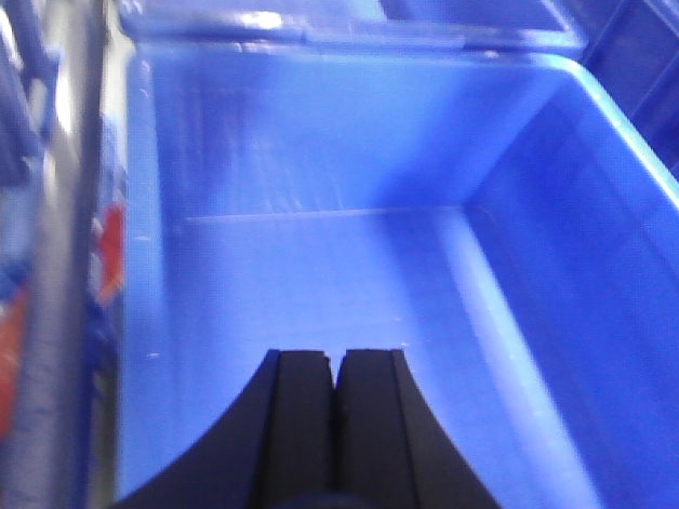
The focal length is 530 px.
> Of the steel bar at (67,266) and the point at (467,270), is the latter farther from the camera? Return a boolean.
true
> How far into the scene is the point at (513,332), counting from the camera? Roughly is fine.
0.46 meters
> How far into the scene is the point at (460,371), counting from the camera? Roughly is fine.
0.43 meters
> what is distance between the point at (513,332) and the steel bar at (67,266)
Roughly is fine.
0.36 meters
> Looking at this photo, what's the depth of the point at (54,360)? Roughly is fine.
0.34 meters
> From this vantage point, how far off is the point at (45,179)? Roughly is fine.
0.43 meters
